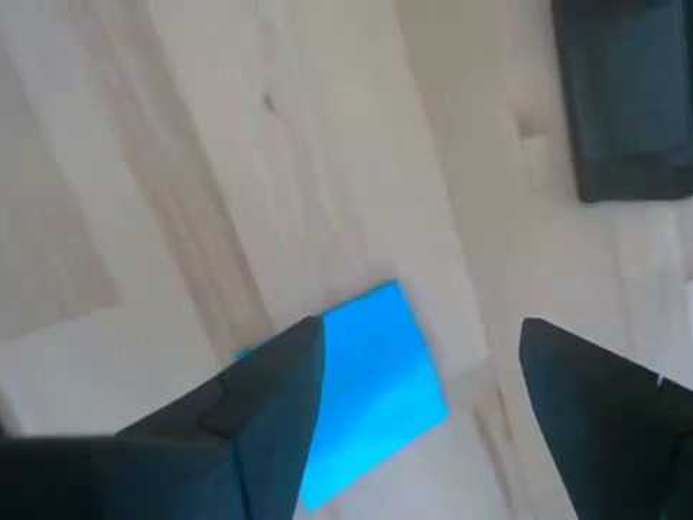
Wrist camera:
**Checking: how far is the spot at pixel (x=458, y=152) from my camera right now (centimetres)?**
21.5 centimetres

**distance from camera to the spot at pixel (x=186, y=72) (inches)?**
7.2 inches

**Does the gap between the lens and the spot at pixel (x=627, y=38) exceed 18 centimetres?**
yes

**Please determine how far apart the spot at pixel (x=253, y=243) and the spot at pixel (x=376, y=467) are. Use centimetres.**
11.7 centimetres

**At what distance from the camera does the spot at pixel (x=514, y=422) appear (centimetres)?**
23.3 centimetres

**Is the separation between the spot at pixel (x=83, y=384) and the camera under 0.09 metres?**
no

